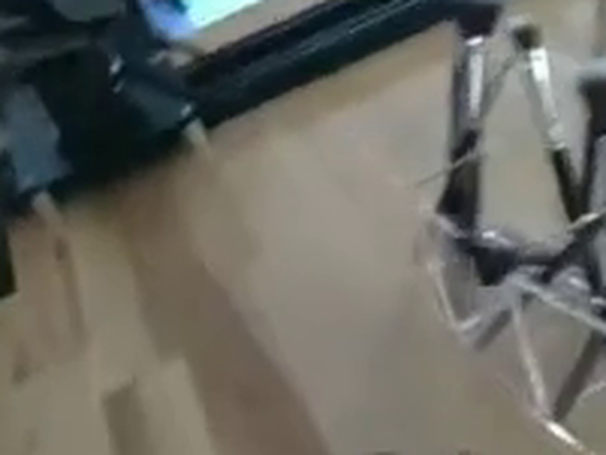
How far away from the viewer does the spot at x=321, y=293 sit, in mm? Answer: Approximately 468 mm.
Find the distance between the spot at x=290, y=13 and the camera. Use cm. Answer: Approximately 71.0 cm.
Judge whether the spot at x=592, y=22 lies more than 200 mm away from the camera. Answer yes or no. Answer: Yes.
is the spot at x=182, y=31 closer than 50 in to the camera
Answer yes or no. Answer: Yes.
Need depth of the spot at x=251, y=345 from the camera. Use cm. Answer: Approximately 45.4 cm.
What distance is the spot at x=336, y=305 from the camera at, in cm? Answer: Approximately 45.7 cm.
